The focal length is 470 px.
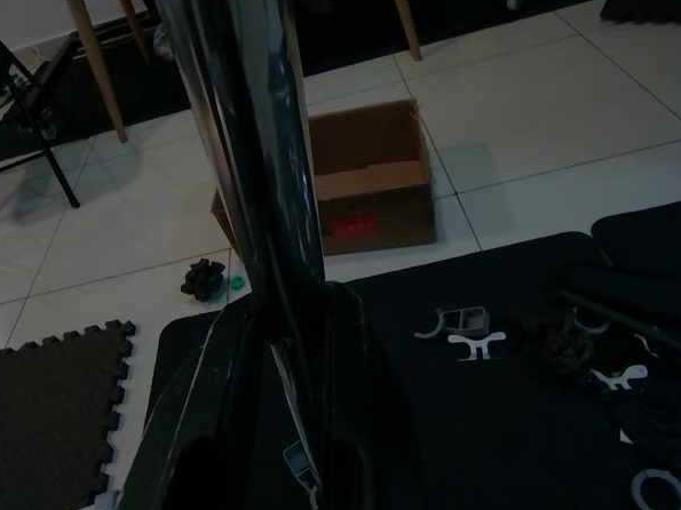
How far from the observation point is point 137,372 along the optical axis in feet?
3.17

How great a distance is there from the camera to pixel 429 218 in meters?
0.94

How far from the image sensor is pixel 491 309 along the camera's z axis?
87.0 cm

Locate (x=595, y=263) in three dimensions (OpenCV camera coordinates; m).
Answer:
(0.469, 0.016, 0.852)

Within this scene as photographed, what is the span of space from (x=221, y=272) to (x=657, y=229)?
2.950 ft

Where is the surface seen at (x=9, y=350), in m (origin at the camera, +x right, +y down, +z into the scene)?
(-0.766, 0.221, 1.066)

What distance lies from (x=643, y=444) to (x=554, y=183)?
0.56 meters

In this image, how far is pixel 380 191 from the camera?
0.89 metres

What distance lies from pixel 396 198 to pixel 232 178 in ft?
2.74

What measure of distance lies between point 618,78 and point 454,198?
0.60 m

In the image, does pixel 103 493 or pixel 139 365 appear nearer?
pixel 103 493

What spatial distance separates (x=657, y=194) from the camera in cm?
95.3

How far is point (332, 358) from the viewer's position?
74mm

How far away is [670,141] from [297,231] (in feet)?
4.08

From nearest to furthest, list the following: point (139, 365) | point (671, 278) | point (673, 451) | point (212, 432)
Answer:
point (212, 432), point (673, 451), point (671, 278), point (139, 365)

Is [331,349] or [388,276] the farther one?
[388,276]

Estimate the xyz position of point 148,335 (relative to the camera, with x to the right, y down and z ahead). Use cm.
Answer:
(-42.4, 17.8, 102.1)

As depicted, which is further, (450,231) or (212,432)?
(450,231)

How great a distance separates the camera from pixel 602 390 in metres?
0.72

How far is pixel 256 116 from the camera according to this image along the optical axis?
0.236 ft

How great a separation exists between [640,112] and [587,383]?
0.76m

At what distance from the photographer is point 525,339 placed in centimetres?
81.5

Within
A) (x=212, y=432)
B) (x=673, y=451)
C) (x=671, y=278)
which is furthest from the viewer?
(x=671, y=278)
